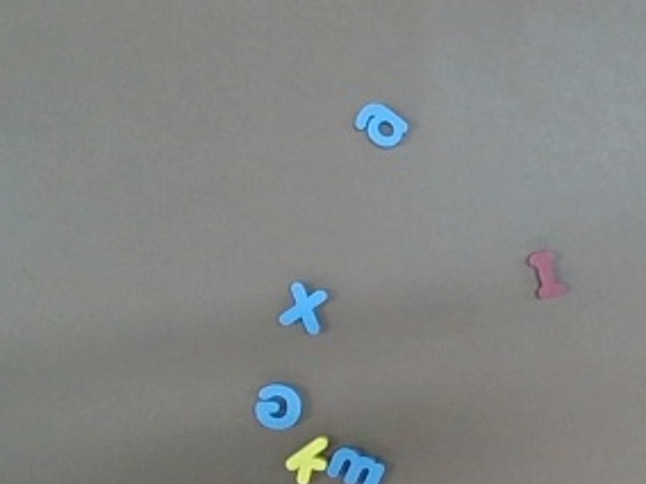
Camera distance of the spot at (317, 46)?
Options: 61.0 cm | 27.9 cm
61.0 cm
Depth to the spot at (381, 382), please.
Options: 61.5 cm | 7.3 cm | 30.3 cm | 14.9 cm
61.5 cm
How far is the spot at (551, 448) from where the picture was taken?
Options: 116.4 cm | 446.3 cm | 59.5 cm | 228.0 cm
59.5 cm
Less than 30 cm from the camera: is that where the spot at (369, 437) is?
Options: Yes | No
No
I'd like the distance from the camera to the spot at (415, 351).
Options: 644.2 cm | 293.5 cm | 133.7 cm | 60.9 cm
60.9 cm
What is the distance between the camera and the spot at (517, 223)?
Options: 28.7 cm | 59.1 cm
59.1 cm
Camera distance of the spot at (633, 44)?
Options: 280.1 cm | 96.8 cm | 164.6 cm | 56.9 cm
56.9 cm
